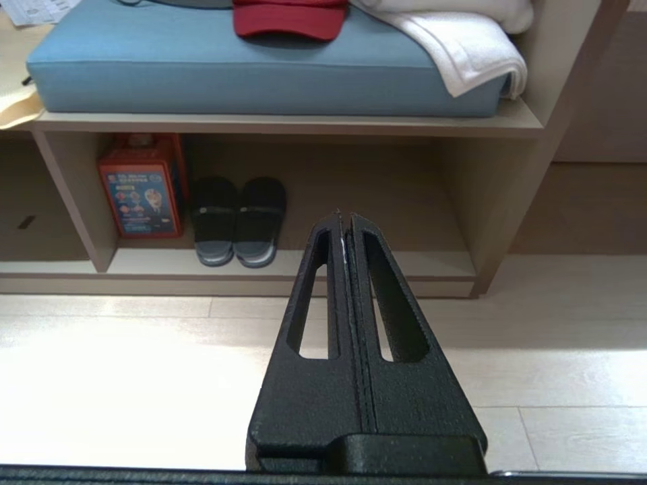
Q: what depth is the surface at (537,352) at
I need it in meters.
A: about 0.901 m
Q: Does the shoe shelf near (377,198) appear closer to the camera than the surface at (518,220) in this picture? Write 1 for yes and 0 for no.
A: 0
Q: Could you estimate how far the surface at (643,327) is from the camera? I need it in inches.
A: about 37.7 in
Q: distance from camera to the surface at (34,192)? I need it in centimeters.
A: about 104.8 cm
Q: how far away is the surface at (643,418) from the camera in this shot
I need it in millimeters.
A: about 813 mm
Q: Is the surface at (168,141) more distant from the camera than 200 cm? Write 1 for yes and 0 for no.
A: 0
